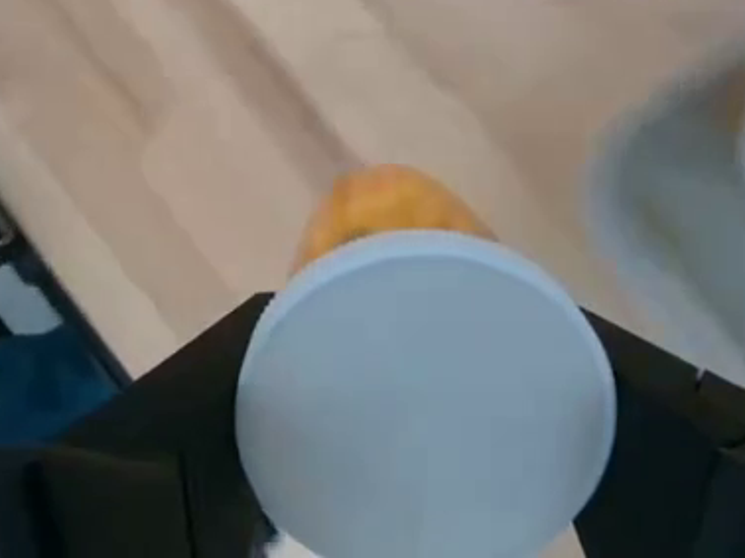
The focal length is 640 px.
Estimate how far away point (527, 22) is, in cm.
22.1
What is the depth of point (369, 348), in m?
0.072
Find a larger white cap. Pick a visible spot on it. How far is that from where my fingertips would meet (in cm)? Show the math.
Where the fingertips would meet: pixel (397, 315), depth ≈ 10.9 cm
Larger white cap: pixel (426, 411), depth ≈ 7.3 cm
Ahead = object depth - fingertip depth = 7.3 - 10.9 = -3.6 cm
Right of the fingertips ≈ 0.0 cm
Down from the fingertips ≈ 0.5 cm
Total distance = √(ahead² + right² + down²) = √((-3.6)² + 0.0² + 0.5²) = 3.6 cm
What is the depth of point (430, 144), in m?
0.246
